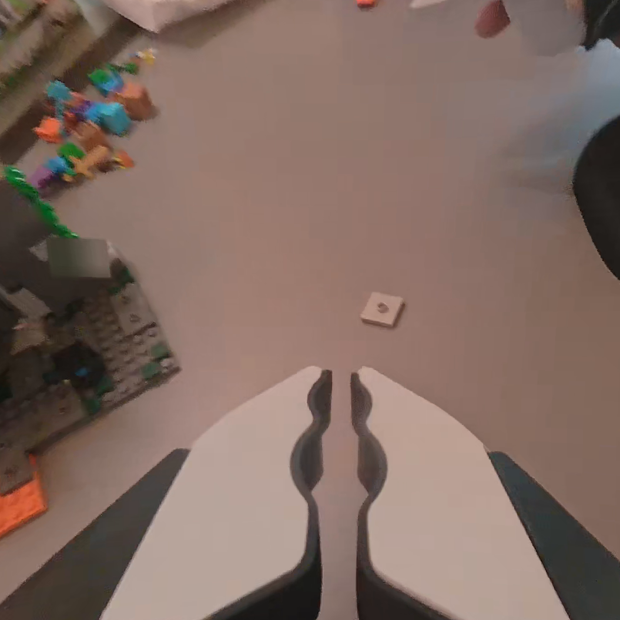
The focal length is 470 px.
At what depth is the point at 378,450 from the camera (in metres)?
0.09

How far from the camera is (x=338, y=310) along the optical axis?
9.43 inches

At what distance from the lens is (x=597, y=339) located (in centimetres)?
19.2

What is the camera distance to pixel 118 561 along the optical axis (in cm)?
6.7

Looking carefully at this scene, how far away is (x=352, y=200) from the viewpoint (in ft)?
0.94

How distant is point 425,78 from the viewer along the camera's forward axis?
34.4cm

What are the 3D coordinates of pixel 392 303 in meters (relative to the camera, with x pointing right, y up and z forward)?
(0.040, 0.001, 0.228)

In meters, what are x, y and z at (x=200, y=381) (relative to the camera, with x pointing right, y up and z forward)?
(-0.053, -0.037, 0.234)

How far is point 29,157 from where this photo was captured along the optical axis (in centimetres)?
41.4

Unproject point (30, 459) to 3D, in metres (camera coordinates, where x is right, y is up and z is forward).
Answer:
(-0.131, -0.073, 0.224)

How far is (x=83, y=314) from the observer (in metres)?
0.28

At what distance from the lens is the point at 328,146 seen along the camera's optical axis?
1.065ft
